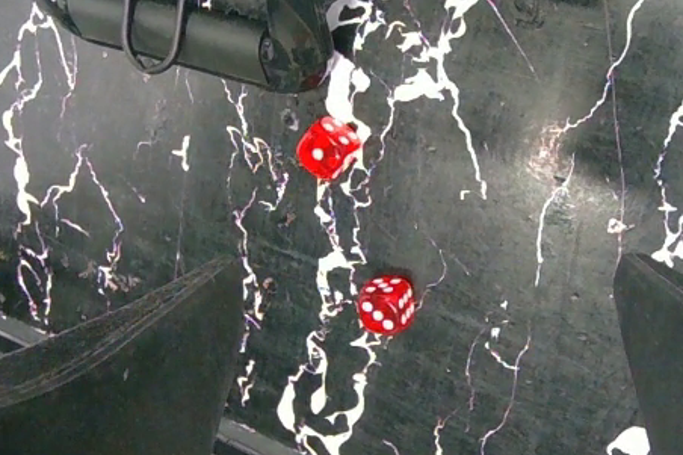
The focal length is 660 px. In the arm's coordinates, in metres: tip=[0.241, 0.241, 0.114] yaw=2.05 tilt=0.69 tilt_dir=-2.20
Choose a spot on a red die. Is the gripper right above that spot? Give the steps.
Red die: pixel (387, 297)
Spot straight below the gripper: (508, 162)
Gap right in the image ≈ -0.042 m
Gap up in the image ≈ -0.053 m
Image right, in the arm's axes = (cos(yaw), sin(yaw)) = (cos(2.05), sin(2.05)) = (-0.461, 0.887)
Image up, in the arm's axes = (-sin(yaw), cos(yaw)) = (-0.887, -0.461)
Move = gap right × image right + gap up × image up = -0.042 × (-0.461, 0.887) + (-0.053) × (-0.887, -0.461) = (0.066, -0.013) m
Goal = tip + move = (0.241, 0.241) + (0.066, -0.013) = (0.307, 0.228) m
Length of the move = √(0.066² + (-0.013)²) = 0.067 m
Lined up (within 0.02 m)? 0.067 ≥ 0.02, so no
